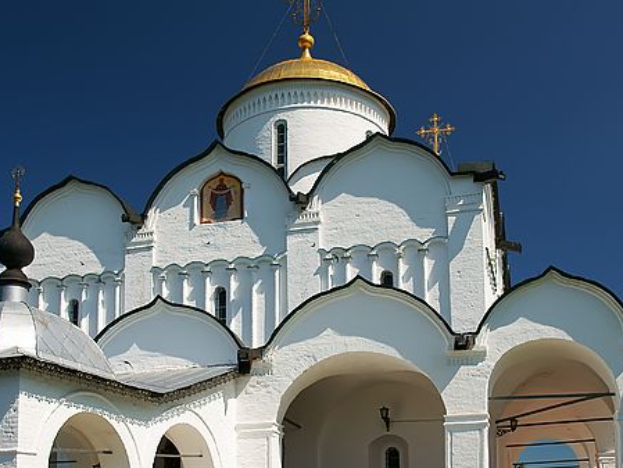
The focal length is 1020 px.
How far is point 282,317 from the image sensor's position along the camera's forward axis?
1766 centimetres

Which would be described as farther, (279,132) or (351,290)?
(279,132)

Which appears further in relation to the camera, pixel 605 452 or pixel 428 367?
pixel 605 452

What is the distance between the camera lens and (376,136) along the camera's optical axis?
1782 centimetres

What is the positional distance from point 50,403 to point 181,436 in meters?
3.27

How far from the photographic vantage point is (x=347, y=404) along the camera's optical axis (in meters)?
18.6

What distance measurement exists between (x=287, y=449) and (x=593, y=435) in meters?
7.06

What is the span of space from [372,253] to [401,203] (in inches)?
39.3

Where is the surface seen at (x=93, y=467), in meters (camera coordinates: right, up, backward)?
(-3.50, -3.75, -16.41)

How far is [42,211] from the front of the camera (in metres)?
19.6

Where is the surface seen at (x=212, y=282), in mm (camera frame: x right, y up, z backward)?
(-1755, -867, -18254)

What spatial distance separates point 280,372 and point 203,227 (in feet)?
12.7

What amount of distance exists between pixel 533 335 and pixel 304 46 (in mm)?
9572

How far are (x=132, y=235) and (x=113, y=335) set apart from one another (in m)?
2.41

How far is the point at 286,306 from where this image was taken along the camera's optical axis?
1762cm

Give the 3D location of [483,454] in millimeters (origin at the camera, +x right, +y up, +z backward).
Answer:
(2454, -3147, -14500)

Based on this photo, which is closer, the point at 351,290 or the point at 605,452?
the point at 351,290

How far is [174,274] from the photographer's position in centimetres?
1845

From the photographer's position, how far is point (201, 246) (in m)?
18.4

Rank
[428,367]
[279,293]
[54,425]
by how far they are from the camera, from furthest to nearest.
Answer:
[279,293]
[428,367]
[54,425]

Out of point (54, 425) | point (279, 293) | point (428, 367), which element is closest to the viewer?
point (54, 425)

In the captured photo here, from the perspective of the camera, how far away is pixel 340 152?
66.3 feet

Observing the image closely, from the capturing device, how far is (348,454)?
723 inches
